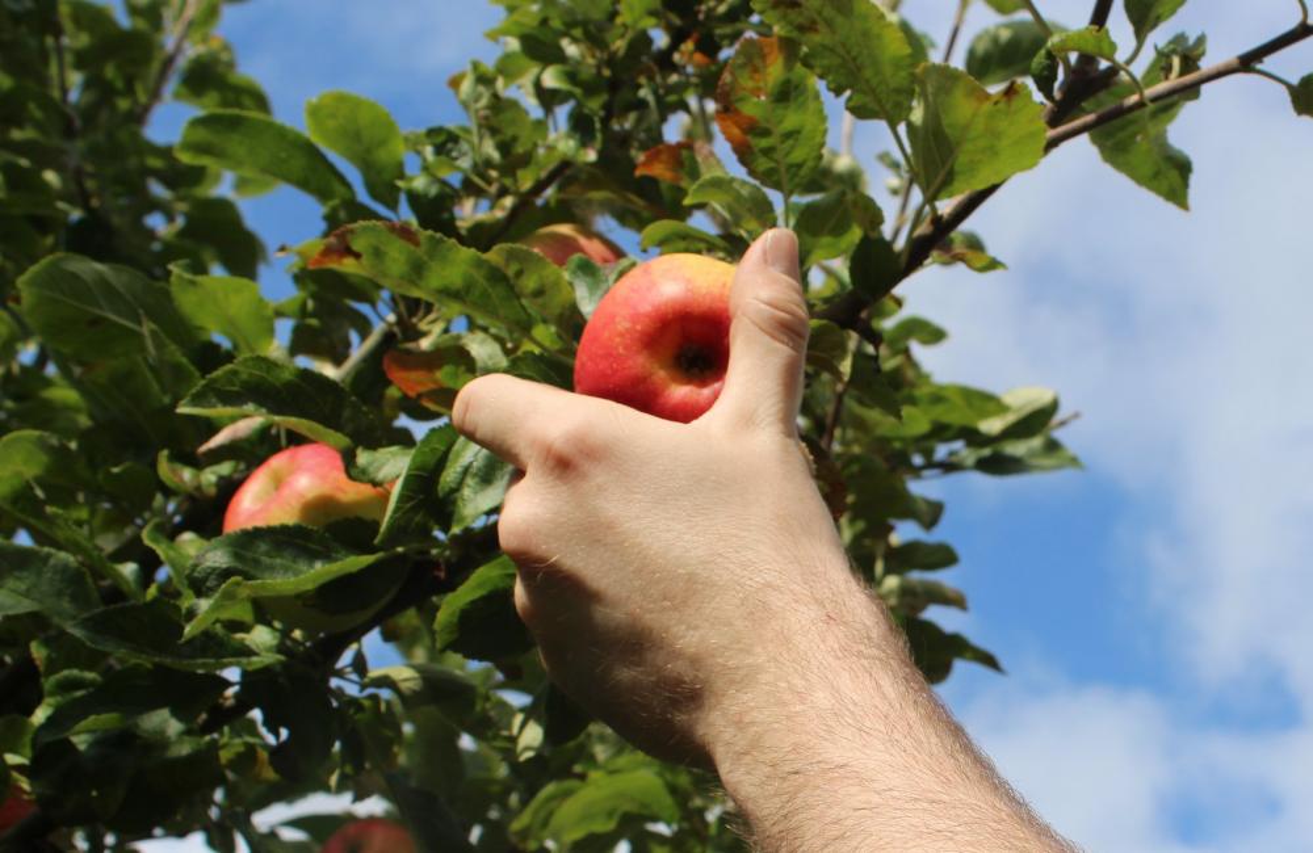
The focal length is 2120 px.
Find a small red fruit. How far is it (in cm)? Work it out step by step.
Pixel: (302, 492)
Edge pixels: (233, 496), (385, 488)
Size in the image = sqrt((385 - 233)**2 + (496 - 488)**2) = 152 px
Physical size ~ 6.2 cm
Depth = focal length * physical size / size in the image = 2120 * 6.2 / 152 = 86.5 cm
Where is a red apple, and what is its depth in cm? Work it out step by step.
Pixel: (661, 337)
Edge pixels: (615, 399), (717, 261)
Size in the image = sqrt((717 - 615)**2 + (399 - 261)**2) = 172 px
Physical size ~ 6.2 cm
Depth = focal length * physical size / size in the image = 2120 * 6.2 / 172 = 76.4 cm
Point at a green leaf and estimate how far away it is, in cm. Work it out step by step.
Pixel: (427, 272)
Edge pixels: (335, 235), (532, 322)
Size in the image = sqrt((532 - 335)**2 + (322 - 235)**2) = 215 px
Physical size ~ 8.1 cm
Depth = focal length * physical size / size in the image = 2120 * 8.1 / 215 = 79.9 cm
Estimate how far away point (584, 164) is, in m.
0.950
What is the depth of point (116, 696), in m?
0.816
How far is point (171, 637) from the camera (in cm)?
79.9
